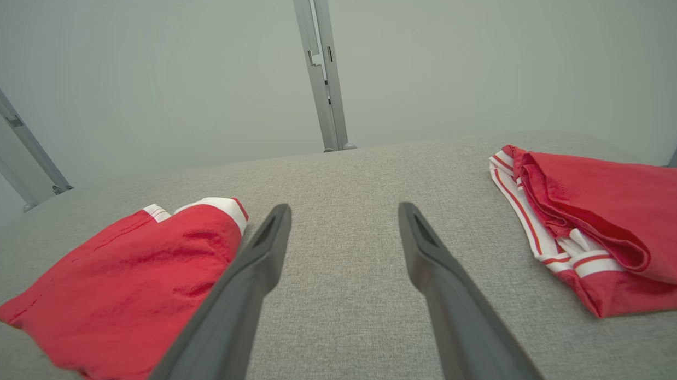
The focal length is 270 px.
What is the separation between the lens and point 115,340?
181mm

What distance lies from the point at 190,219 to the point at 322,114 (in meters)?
0.570

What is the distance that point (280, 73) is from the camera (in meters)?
0.702

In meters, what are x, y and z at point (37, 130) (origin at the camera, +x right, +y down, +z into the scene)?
(-0.988, -0.197, 0.818)

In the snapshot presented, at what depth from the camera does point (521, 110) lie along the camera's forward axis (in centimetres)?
70.9

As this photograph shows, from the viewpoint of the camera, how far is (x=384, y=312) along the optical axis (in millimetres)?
202

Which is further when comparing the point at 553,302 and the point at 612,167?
the point at 612,167

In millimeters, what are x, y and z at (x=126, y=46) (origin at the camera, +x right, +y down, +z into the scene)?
(-557, -378, 674)

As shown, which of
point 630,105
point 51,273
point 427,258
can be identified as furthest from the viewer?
point 630,105

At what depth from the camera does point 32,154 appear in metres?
0.845

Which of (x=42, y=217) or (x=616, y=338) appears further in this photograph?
(x=42, y=217)

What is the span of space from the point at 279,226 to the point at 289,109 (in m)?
0.707

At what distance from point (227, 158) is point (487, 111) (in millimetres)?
761

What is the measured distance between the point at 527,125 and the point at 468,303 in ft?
2.769

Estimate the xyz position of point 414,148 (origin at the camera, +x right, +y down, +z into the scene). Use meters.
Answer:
(0.121, -0.067, 0.434)

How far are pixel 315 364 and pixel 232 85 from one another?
72.8 centimetres

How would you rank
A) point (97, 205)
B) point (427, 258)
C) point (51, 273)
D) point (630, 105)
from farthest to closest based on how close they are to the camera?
point (630, 105), point (97, 205), point (51, 273), point (427, 258)

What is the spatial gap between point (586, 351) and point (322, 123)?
2.309 feet

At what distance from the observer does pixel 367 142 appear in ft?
2.611

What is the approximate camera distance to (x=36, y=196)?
857 mm

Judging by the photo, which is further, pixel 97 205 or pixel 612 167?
pixel 97 205

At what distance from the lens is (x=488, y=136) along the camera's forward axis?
43.3cm

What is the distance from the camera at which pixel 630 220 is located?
0.673 feet
